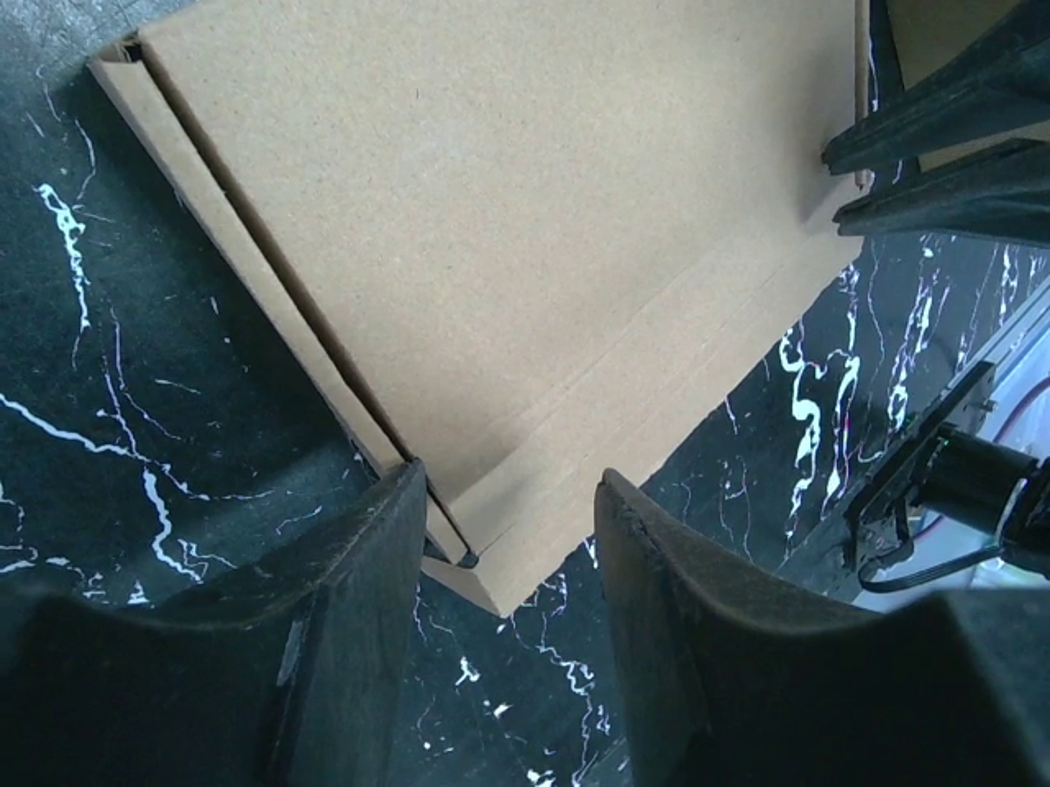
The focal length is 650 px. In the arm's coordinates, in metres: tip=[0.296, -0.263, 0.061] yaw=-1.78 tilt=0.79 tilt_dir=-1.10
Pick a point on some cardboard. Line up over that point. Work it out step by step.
Cardboard: at (527, 228)
Spot straight below the gripper: (477, 460)
Gap right in the picture ≈ 0.016 m
Gap up in the picture ≈ 0.054 m
Picture right, in the arm's axes = (cos(yaw), sin(yaw)) = (cos(-1.78), sin(-1.78)) = (-0.208, -0.978)
Picture up, in the arm's axes = (-sin(yaw), cos(yaw)) = (0.978, -0.208)
Move = gap right · picture right + gap up · picture up = 0.016 · (-0.208, -0.978) + 0.054 · (0.978, -0.208) = (0.049, -0.027) m
Goal = tip + move = (0.296, -0.263) + (0.049, -0.027) = (0.345, -0.290) m
Length of the move = √(0.049² + (-0.027)²) = 0.056 m
Lined up to begin with (within 0.02 m)? 0.056 ≥ 0.02, so no
